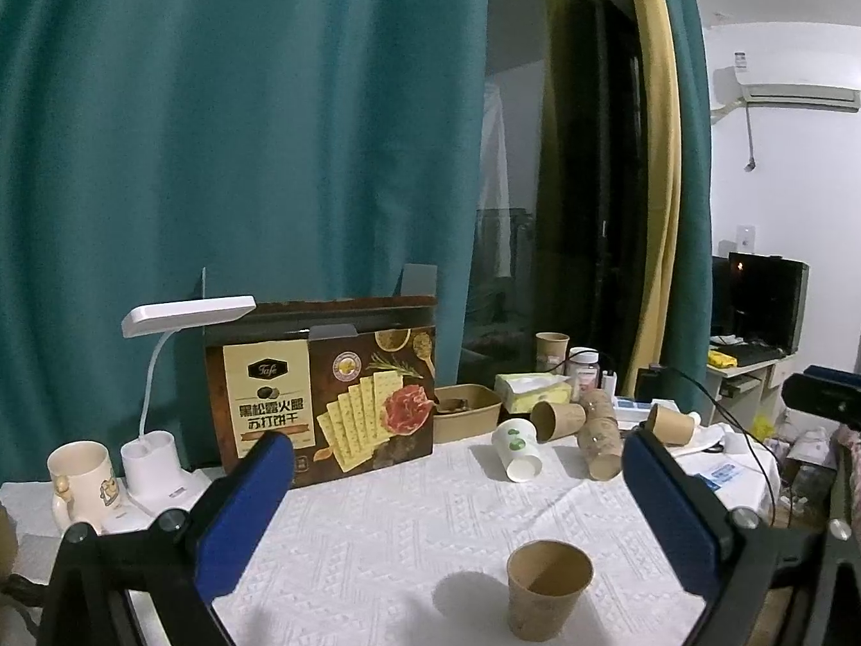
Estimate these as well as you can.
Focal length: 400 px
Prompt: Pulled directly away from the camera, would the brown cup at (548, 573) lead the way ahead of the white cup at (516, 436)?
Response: No.

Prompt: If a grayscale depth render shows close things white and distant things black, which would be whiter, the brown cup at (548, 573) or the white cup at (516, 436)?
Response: The brown cup.

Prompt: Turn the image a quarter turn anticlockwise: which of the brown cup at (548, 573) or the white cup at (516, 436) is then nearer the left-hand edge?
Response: The white cup.

